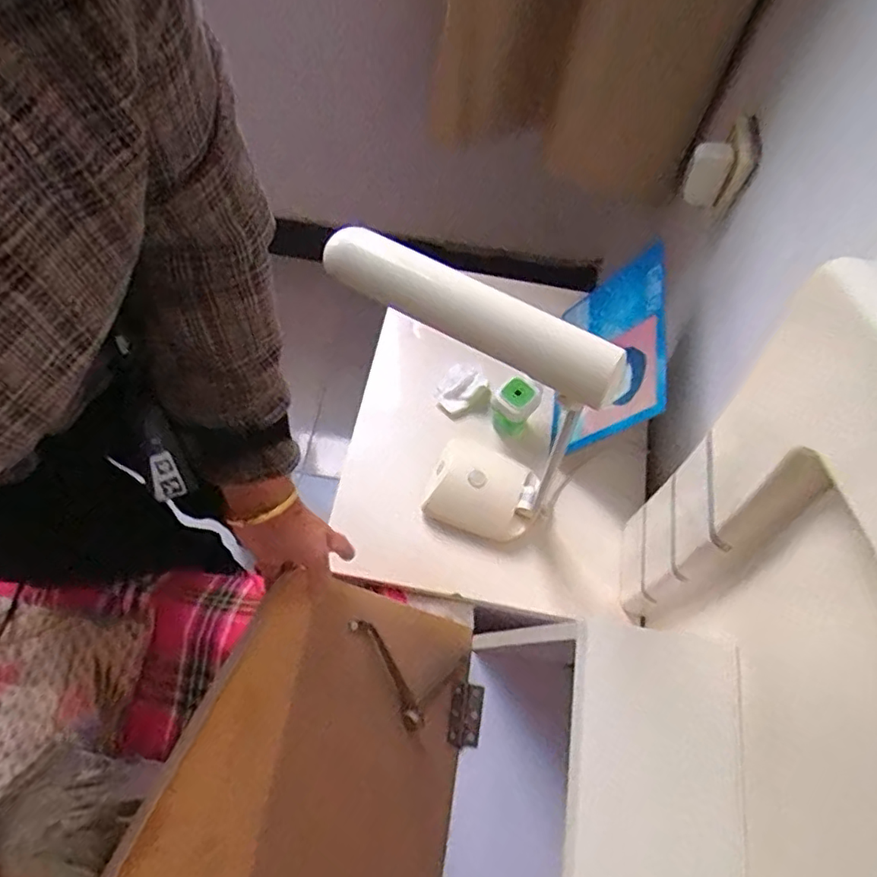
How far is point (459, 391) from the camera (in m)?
0.783
